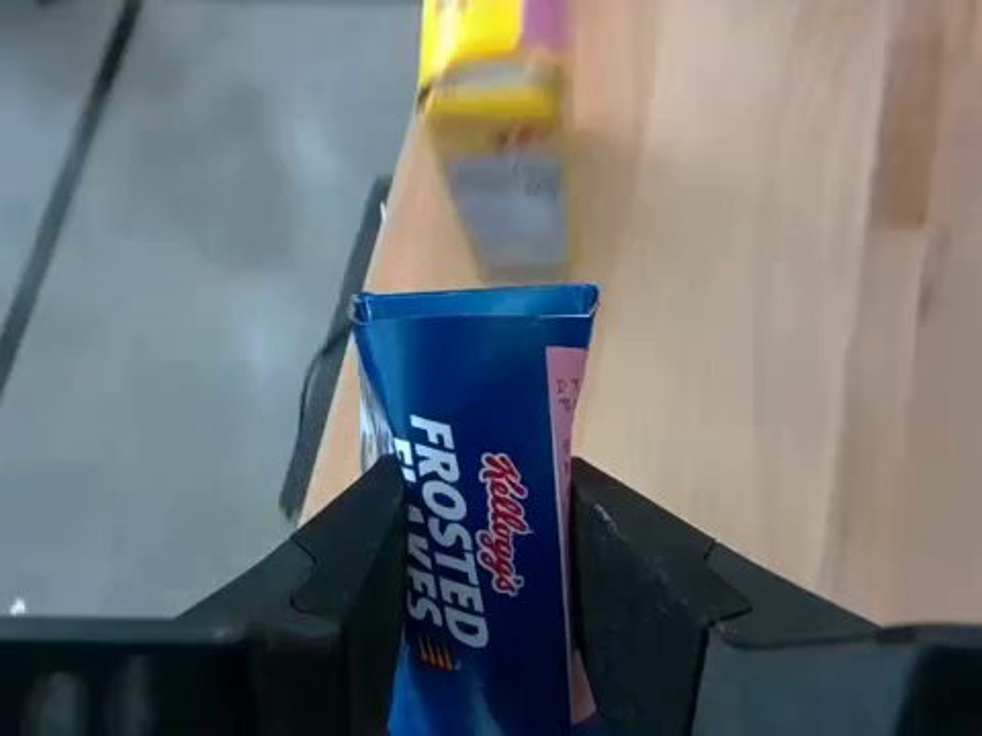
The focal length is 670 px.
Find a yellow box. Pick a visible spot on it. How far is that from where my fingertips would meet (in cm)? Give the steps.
Where the fingertips would meet: at (491, 489), depth ≈ 11.0 cm
Yellow box: at (492, 82), depth ≈ 16.7 cm
Ahead = object depth - fingertip depth = 16.7 - 11.0 = 5.7 cm
Right of the fingertips ≈ 0.6 cm
Down from the fingertips ≈ -9.3 cm
Total distance = √(ahead² + right² + down²) = √(5.7² + 0.6² + (-9.3)²) = 10.9 cm
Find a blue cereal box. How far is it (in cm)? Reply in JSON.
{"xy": [473, 354], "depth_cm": 8.6}
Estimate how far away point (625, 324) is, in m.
0.266
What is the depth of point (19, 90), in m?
1.854
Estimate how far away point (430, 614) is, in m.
0.090
